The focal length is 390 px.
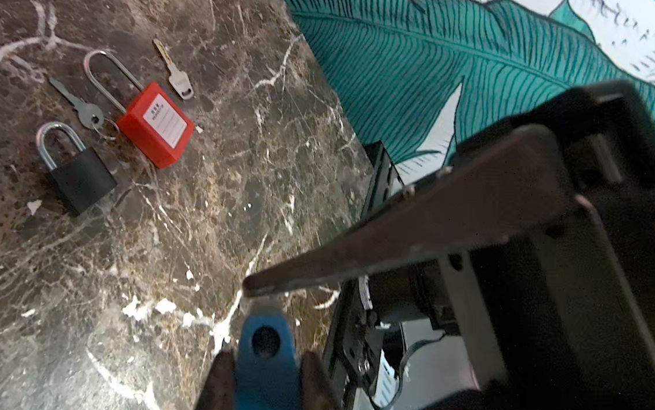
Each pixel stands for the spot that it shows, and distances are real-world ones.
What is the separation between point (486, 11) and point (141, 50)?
0.50 metres

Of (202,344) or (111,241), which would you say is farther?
(202,344)

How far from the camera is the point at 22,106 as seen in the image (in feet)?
0.63

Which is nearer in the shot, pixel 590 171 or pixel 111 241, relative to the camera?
pixel 590 171

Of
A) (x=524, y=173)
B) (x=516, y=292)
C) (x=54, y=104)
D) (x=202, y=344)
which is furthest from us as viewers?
(x=202, y=344)

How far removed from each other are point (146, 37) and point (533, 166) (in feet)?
0.98

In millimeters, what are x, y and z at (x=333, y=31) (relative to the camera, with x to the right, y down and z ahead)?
(8, -275, 638)

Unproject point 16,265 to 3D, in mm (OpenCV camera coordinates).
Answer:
(-155, 29, 178)

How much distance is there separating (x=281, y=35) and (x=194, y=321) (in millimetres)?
374

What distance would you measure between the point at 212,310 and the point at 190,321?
0.02m

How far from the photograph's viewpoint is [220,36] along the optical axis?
0.38m

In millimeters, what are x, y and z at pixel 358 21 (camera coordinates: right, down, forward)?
(47, -281, 623)

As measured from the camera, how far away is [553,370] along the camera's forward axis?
117mm

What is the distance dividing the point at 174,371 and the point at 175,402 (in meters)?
0.01

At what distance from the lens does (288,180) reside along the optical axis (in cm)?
42.2

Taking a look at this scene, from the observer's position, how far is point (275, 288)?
0.316 feet

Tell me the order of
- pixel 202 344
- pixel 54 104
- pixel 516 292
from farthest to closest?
pixel 202 344 → pixel 54 104 → pixel 516 292

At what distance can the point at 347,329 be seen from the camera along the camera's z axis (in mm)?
432

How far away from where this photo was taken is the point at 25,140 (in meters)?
0.19

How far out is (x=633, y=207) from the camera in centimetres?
9.6

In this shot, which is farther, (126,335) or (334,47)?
(334,47)

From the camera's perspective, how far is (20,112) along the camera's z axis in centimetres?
19.1

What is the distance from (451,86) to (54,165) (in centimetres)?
59.5
